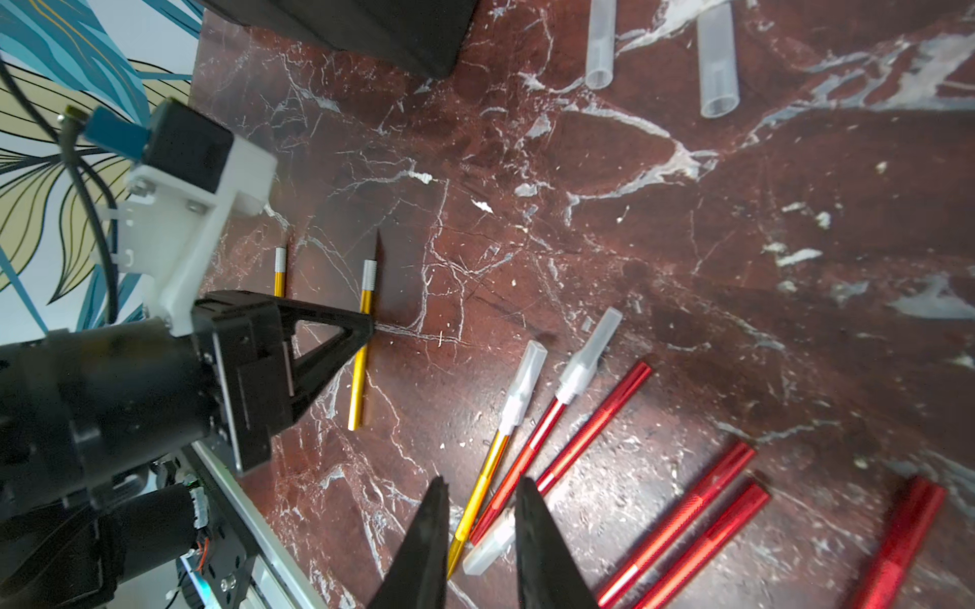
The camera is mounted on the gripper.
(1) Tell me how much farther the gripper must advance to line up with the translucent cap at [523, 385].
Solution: 3.0 in
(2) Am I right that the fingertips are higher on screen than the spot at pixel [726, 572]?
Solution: yes
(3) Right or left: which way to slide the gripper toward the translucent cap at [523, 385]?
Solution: right
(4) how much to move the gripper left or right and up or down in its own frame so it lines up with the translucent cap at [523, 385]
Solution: right 0.9 in, down 1.0 in
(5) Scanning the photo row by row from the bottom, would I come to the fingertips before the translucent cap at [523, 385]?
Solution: yes
